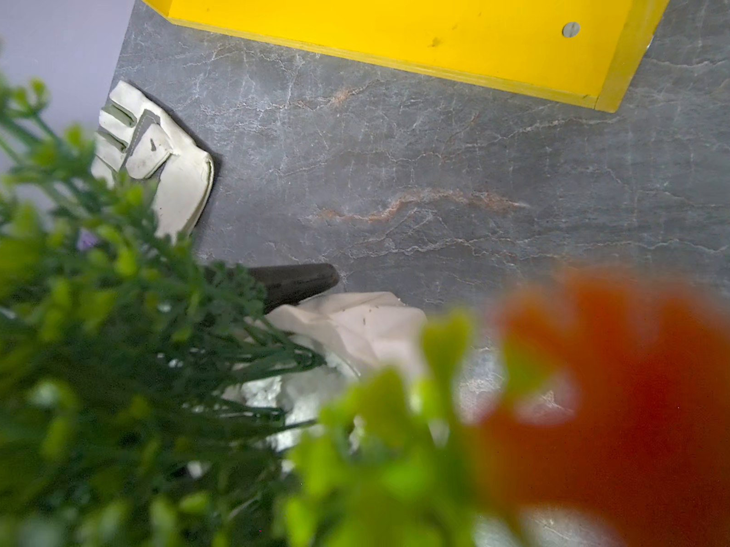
### The surface at (194, 77) — depth? Use inches. Just the number.
14.4

### The surface at (320, 170) — depth? Use inches. Just the number.
10.8

### The surface at (391, 90) — depth? Use inches. Just the number.
9.7

### The surface at (689, 232) — depth? Use inches. Just the number.
6.0

### The surface at (387, 461) — depth? Use inches. Just the number.
2.5

